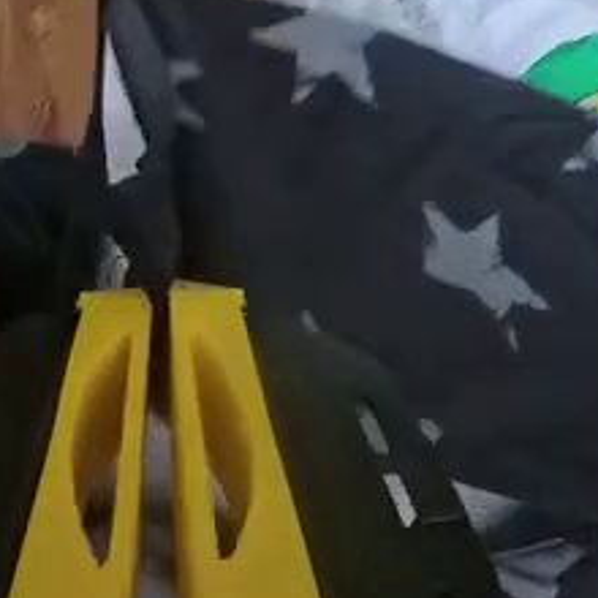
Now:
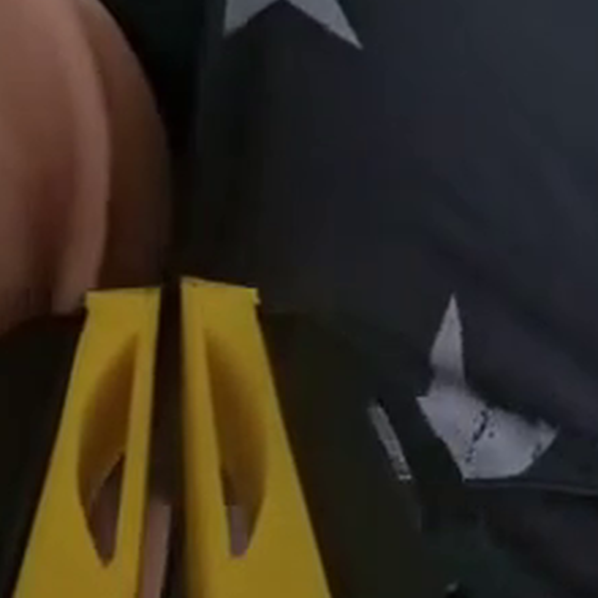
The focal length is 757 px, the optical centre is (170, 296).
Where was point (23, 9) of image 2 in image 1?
out of view
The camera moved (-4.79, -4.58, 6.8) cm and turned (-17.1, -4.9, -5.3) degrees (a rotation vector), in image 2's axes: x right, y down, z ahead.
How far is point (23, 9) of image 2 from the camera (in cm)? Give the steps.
Match in image 1: out of view, so can't triangulate
Depth ≈ 21.3 cm
